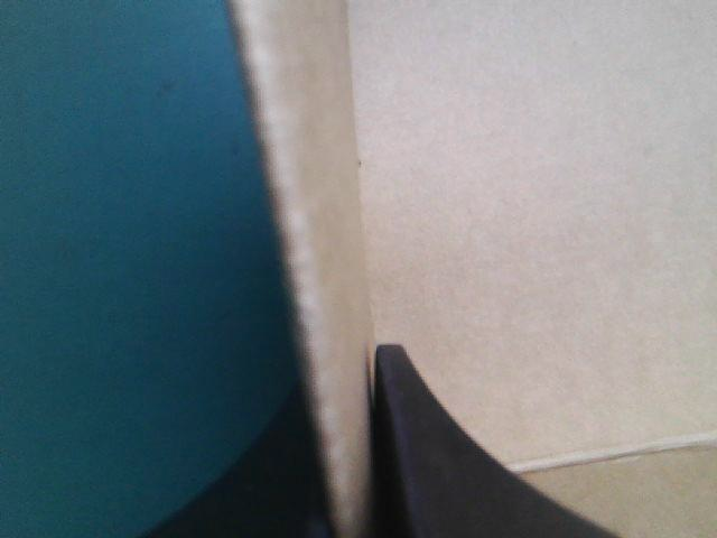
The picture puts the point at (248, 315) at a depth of 22.4 centimeters.
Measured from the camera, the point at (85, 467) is 23.6 centimeters away.
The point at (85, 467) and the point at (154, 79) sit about 16.3 centimeters from each other.
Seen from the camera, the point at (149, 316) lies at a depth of 22.4 centimeters.
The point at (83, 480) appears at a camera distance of 23.7 centimeters.
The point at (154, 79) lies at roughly 20.6 centimeters from the camera.
